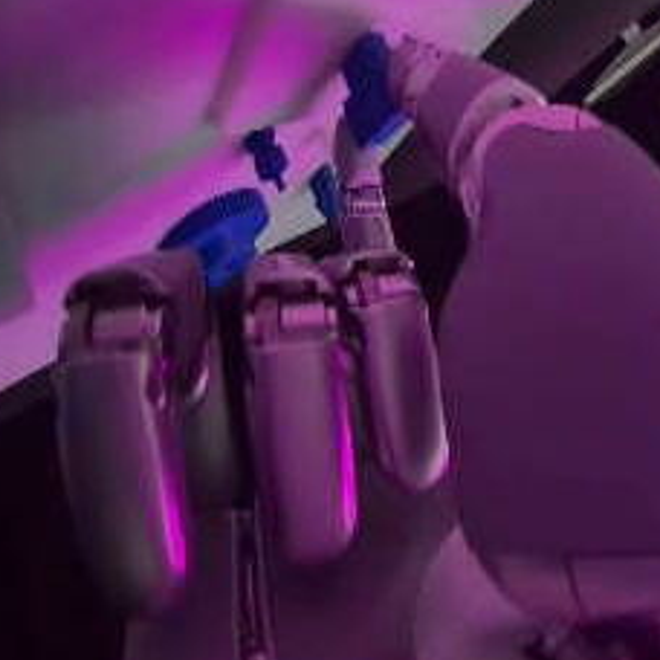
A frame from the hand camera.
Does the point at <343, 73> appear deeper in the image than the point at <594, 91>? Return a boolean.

False

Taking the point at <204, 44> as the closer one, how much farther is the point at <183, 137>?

Roughly 3.3 centimeters farther from the camera.

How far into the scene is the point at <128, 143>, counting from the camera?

Depth: 10.9 centimeters.

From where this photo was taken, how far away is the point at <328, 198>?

Estimated at 22.7 centimeters.

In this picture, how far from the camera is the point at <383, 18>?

It's 11.4 centimeters away.

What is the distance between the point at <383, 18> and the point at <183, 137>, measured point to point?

approx 7.6 centimeters

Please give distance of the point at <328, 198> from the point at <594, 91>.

About 153.2 centimeters, straight-line.

